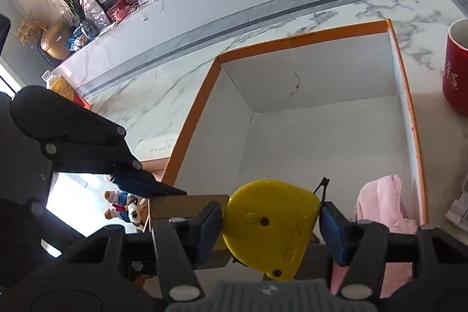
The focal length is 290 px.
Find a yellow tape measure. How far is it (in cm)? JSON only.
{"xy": [273, 223], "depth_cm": 12.2}
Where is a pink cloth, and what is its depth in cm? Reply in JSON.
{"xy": [382, 200], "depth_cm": 20.7}
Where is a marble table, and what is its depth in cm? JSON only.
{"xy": [316, 20], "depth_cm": 57.4}
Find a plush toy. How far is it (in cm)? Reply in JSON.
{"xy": [124, 206], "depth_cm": 37.9}
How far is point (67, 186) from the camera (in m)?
0.578
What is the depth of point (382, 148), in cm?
33.6
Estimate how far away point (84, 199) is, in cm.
51.7
